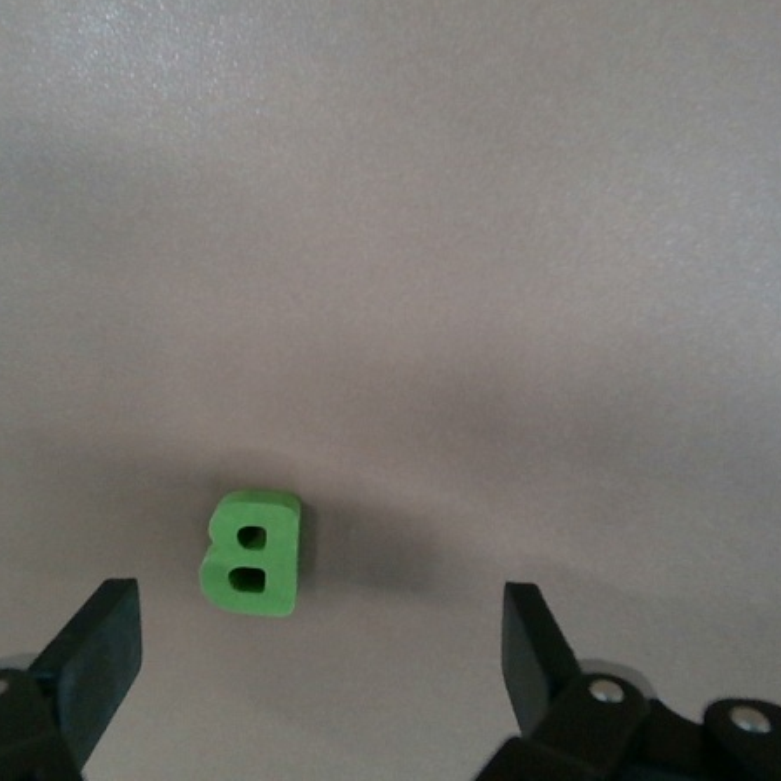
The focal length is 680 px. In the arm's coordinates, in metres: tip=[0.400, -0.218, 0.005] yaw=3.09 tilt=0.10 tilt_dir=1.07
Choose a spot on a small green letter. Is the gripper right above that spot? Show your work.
Small green letter: pixel (250, 563)
Where the gripper would land: (326, 592)
Error right in the picture ≈ -0.018 m
Error up in the picture ≈ 0.012 m
Picture right, in the arm's axes = (cos(yaw), sin(yaw)) = (cos(3.09), sin(3.09)) = (-0.999, 0.052)
Picture up, in the arm's axes = (-sin(yaw), cos(yaw)) = (-0.052, -0.999)
Move = error right × picture right + error up × picture up = -0.018 × (-0.999, 0.052) + 0.012 × (-0.052, -0.999) = (0.017, -0.013) m
Target = tip + move = (0.400, -0.218) + (0.017, -0.013) = (0.417, -0.231) m
Length of the move = √(0.017² + (-0.013)²) = 0.021 m
Lined up (within 0.02 m)? 0.021 ≥ 0.02, so no
